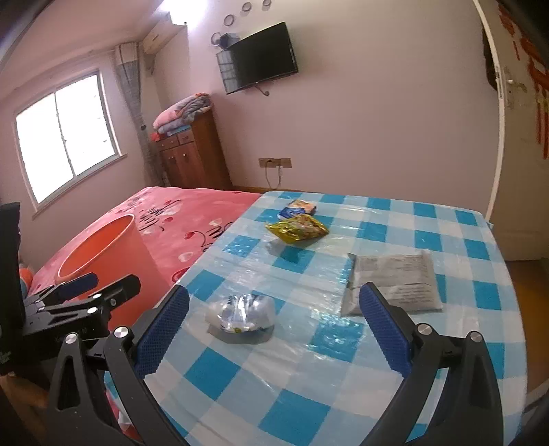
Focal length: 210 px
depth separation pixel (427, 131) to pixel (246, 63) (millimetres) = 302
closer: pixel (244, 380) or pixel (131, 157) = pixel (244, 380)
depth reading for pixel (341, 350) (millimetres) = 206
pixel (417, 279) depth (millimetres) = 229
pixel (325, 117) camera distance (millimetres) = 1324
